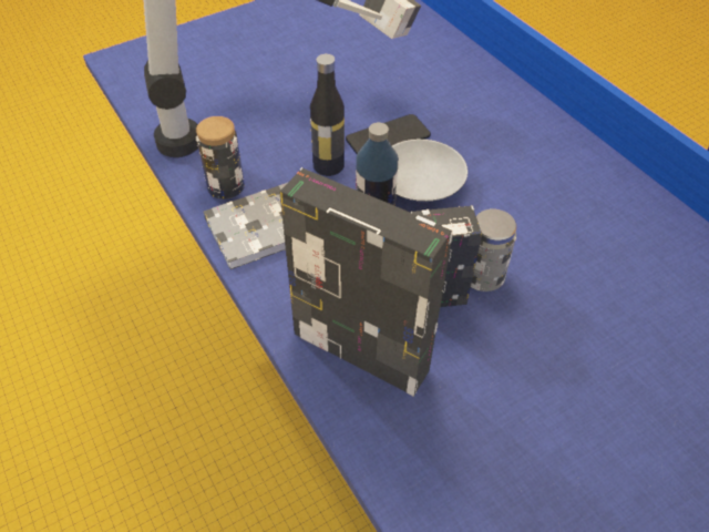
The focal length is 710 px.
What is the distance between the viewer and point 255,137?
1.387 metres

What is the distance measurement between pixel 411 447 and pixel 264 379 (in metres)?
1.192

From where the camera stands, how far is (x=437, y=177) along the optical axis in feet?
4.295

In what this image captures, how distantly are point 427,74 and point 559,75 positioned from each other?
27.3cm

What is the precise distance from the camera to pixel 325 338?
104.6cm

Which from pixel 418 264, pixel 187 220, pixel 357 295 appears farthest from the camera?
pixel 187 220

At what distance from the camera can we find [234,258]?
1.161 m

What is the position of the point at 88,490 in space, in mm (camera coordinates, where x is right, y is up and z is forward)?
(-718, -605, 1883)

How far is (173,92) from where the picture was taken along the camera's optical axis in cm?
124.3

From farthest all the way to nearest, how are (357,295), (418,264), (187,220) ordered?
(187,220), (357,295), (418,264)

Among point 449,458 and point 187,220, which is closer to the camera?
point 449,458

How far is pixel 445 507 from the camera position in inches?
36.22

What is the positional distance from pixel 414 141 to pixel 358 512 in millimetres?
1028

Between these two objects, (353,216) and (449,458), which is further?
(449,458)

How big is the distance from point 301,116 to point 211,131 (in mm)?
293

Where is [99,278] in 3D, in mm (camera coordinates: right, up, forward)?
(-859, -43, 2351)

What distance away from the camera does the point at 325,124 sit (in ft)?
4.019

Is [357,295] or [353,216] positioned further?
[357,295]

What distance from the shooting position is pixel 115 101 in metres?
1.461

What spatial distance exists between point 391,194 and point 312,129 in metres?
0.198

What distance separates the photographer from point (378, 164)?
1.117 meters

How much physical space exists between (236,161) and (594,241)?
2.051 feet

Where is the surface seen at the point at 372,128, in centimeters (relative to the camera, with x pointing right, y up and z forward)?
(2.8, 21.3, 109.9)
